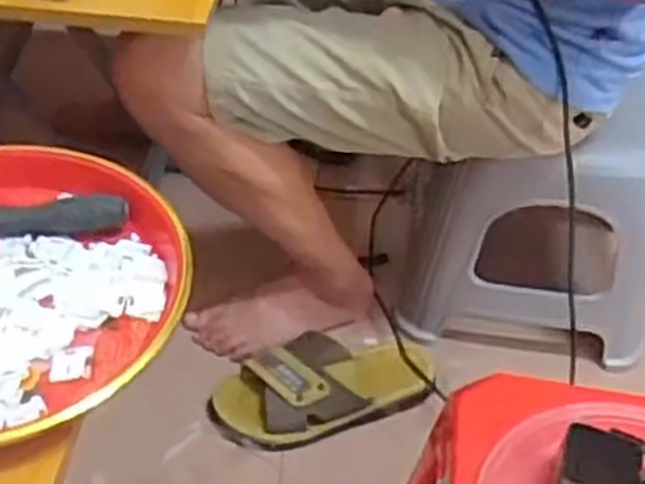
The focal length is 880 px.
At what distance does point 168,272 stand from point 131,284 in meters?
0.025

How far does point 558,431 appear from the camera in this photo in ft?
2.385

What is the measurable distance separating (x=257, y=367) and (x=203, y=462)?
121 mm

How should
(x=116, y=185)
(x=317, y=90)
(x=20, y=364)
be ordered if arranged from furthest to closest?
(x=317, y=90), (x=116, y=185), (x=20, y=364)

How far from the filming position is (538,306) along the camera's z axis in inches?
43.36

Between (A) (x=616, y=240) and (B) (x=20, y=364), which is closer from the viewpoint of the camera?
(B) (x=20, y=364)

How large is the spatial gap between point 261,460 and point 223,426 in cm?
5.8

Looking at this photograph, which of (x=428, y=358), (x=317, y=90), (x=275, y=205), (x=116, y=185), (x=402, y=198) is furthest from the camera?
(x=402, y=198)

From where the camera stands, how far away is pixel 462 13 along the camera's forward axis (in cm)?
86.0

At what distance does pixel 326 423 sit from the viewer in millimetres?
1025

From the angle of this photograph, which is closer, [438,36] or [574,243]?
[438,36]

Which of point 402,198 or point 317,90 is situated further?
point 402,198

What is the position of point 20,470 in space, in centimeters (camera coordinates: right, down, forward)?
(-14.5, 11.0, 41.8)

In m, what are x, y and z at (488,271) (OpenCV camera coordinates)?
(0.196, 0.034, 1.069)

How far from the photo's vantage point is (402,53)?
33.35 inches

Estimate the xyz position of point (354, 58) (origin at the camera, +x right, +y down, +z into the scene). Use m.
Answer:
(0.029, -0.172, 0.827)

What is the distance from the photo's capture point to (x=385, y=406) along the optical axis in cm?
104.8

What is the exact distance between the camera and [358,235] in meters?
1.430

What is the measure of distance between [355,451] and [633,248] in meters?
0.402

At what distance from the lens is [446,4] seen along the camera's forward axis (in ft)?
2.842

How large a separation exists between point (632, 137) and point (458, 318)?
320mm

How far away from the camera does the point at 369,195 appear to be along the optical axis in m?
1.372

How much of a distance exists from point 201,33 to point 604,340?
664mm
